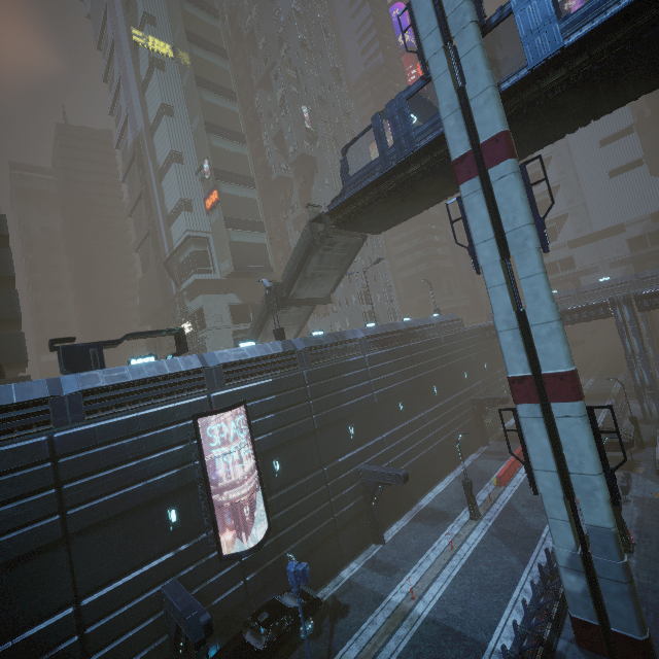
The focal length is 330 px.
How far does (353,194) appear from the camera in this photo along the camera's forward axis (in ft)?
60.3

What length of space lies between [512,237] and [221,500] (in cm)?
1705

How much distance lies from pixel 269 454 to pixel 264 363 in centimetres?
503

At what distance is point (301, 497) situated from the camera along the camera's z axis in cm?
1869

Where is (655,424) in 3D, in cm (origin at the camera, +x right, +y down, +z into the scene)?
(2941, 860, 2973)

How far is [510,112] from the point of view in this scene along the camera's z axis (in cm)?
1318

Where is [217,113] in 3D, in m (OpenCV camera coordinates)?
(-13.91, -26.86, 41.03)

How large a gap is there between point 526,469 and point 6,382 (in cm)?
3027

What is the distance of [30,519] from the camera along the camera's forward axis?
11.2 meters

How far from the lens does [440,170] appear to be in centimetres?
1616

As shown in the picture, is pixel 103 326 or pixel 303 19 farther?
pixel 103 326

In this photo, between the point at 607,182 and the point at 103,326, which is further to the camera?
the point at 103,326

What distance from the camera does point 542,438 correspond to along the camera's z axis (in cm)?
1230

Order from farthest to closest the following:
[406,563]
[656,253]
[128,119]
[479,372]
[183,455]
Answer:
1. [656,253]
2. [128,119]
3. [479,372]
4. [406,563]
5. [183,455]

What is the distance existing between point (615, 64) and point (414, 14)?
805 centimetres

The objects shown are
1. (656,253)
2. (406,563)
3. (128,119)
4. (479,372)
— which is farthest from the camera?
(656,253)

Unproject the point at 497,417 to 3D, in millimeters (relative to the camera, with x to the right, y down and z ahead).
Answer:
(19575, 10237, 38312)

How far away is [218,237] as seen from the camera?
3888cm

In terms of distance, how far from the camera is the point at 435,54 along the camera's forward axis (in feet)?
44.7

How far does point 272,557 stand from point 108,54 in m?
72.1

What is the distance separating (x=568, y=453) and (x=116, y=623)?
17.6 meters

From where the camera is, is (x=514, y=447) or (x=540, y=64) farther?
(x=514, y=447)

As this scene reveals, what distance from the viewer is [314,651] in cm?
1452
